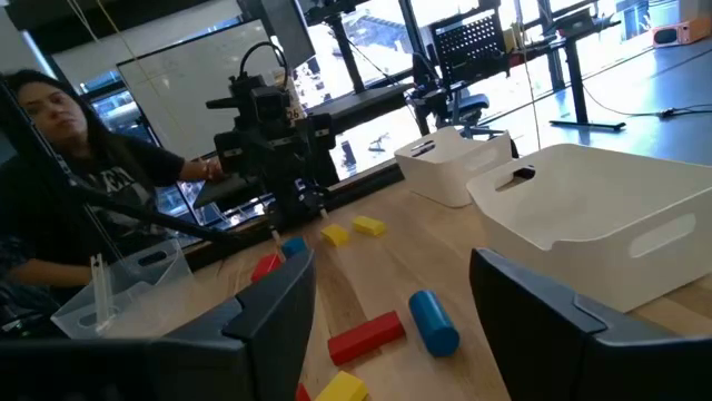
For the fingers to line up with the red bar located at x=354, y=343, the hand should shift 0.020 m left.
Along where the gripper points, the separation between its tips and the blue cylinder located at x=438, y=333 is 0.155 m.
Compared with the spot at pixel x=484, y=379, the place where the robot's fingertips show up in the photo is higher.
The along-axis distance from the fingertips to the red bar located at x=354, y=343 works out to 0.184 m.
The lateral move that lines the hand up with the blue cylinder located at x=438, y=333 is 0.054 m right.
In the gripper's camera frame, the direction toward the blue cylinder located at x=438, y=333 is down.
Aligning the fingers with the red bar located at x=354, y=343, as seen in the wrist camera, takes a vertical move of 0.197 m down.
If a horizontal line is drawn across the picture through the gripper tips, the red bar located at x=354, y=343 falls below it.
